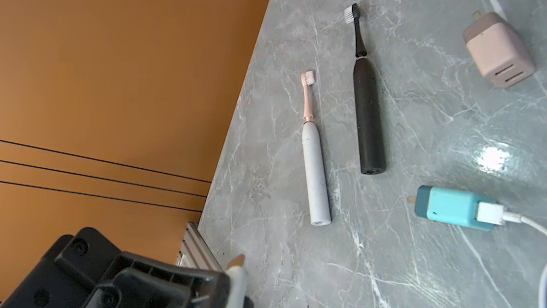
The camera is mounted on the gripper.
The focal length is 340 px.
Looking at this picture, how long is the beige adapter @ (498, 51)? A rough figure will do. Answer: about 6 cm
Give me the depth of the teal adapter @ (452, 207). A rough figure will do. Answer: about 28 cm
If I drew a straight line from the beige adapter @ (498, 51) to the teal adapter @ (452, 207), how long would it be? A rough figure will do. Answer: about 12 cm
